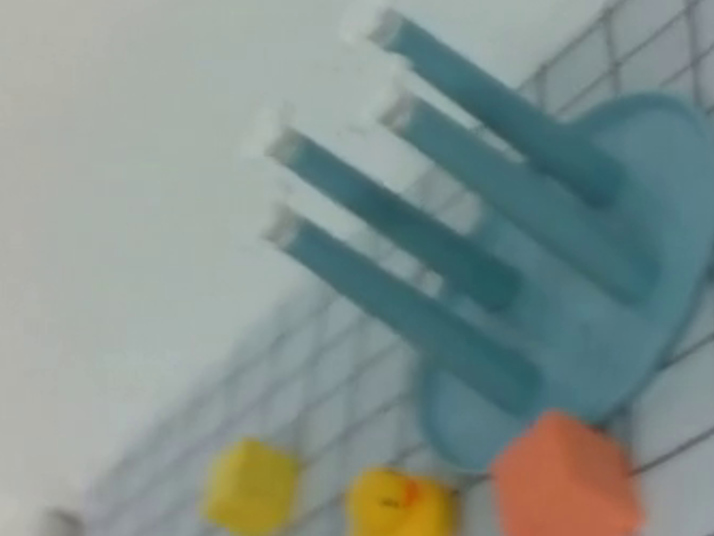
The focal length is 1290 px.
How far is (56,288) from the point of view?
77.5 centimetres

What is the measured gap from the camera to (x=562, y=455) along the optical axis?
0.42m

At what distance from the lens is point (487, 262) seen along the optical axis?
54.2cm

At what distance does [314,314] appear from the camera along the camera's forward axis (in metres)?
0.74

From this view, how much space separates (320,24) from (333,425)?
199 millimetres

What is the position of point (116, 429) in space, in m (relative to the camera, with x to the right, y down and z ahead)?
(-0.159, 0.108, 0.868)

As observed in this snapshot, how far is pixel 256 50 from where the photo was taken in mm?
641

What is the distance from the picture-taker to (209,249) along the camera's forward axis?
743mm

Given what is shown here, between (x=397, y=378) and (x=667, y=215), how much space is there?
18.2 centimetres

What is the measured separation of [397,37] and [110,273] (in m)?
0.34

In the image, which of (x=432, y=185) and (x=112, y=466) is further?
(x=112, y=466)

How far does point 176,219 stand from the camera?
0.73 metres

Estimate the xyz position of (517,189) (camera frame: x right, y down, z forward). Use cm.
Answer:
(5.6, -2.7, 44.8)

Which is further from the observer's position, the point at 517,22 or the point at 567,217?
the point at 517,22

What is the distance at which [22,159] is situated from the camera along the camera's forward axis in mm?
706

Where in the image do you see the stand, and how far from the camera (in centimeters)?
[650, 213], 49.3 centimeters

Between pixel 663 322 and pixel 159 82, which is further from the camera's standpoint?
pixel 159 82

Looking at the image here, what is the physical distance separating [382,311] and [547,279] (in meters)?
0.08
